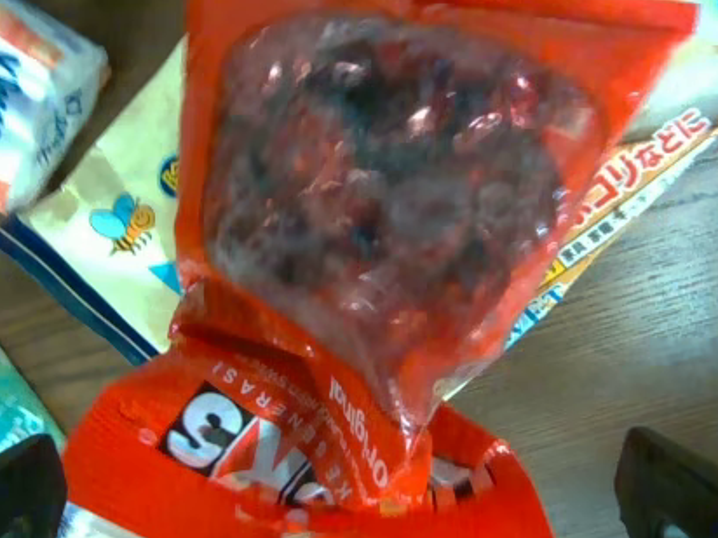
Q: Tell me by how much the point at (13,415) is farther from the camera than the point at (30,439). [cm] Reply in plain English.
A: Roughly 9.0 centimeters.
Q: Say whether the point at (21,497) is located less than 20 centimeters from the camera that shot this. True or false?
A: true
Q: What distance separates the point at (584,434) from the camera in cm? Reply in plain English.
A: It's roughly 20.4 centimeters from the lens.
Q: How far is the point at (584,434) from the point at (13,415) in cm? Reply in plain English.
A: Estimated: 19.4 centimeters.
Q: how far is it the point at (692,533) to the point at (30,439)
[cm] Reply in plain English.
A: Looks like 9.8 centimeters.
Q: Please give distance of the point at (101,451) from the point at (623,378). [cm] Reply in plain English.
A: Somewhere around 16.6 centimeters.
